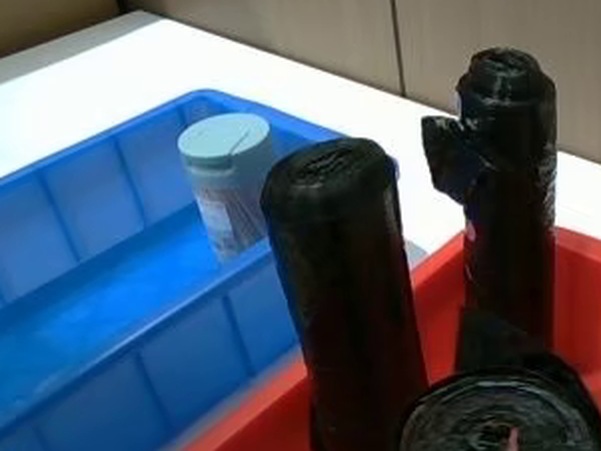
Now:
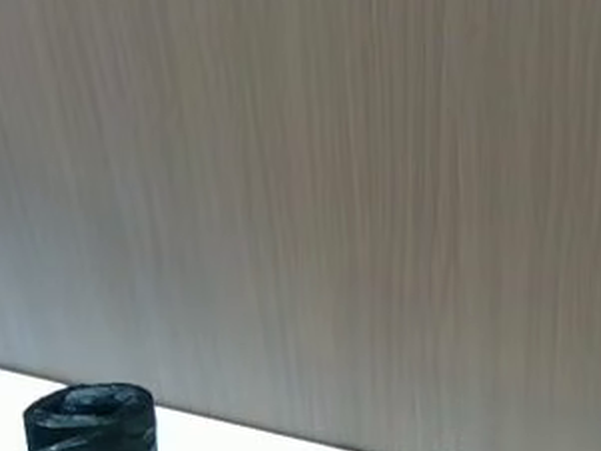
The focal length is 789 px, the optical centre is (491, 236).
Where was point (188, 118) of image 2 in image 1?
out of view
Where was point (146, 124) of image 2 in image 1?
out of view
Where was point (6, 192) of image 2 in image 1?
out of view
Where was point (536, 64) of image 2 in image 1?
out of view
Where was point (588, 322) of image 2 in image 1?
out of view
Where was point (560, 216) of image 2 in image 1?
out of view
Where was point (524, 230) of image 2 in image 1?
out of view
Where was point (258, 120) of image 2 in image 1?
out of view
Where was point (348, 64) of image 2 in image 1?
out of view
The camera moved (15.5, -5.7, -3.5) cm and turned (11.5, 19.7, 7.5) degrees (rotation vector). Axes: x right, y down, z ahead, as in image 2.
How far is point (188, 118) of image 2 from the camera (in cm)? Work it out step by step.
In image 1: out of view, so can't triangulate
Estimated depth ≈ 46.2 cm
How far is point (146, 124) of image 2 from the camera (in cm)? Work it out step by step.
In image 1: out of view, so can't triangulate
Estimated depth ≈ 47.3 cm
